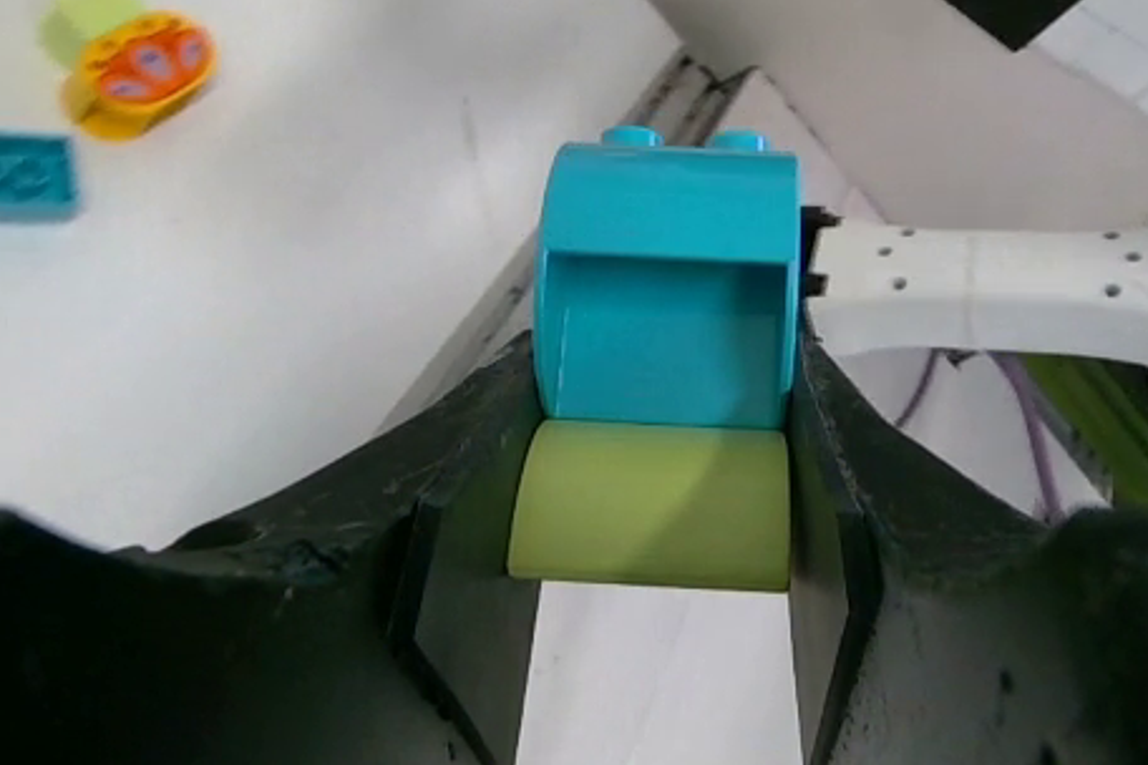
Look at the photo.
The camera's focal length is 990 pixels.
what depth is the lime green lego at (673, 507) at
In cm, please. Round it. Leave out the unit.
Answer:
12
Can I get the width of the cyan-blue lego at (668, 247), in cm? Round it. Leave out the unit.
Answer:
3
